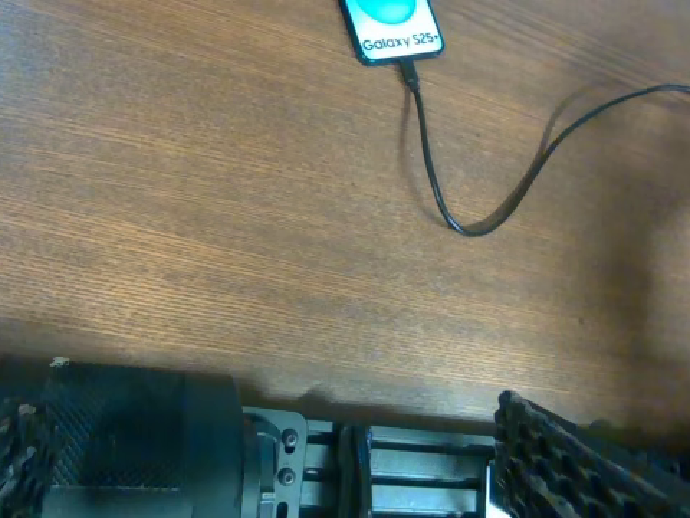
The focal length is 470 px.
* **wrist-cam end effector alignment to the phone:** right: 88 mm, then up: 71 mm
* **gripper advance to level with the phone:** 323 mm
